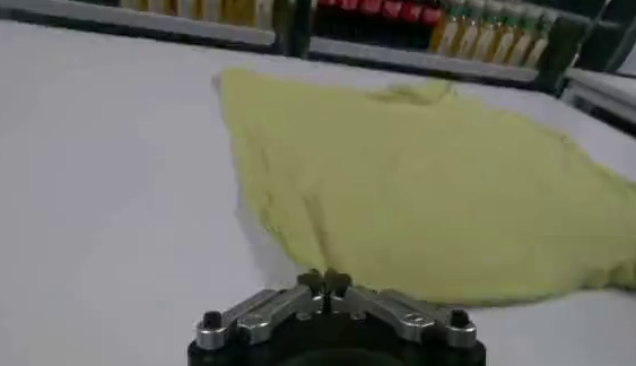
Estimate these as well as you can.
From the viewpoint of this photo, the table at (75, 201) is 10.0 inches away.
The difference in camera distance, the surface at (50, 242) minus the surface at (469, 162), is -9.2 inches.
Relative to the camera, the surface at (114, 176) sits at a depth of 11.3 inches.
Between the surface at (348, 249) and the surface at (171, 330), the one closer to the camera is the surface at (171, 330).
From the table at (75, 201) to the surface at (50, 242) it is 1.7 inches.
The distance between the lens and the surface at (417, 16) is 47.2 inches.
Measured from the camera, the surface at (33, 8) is 36.1 inches away.
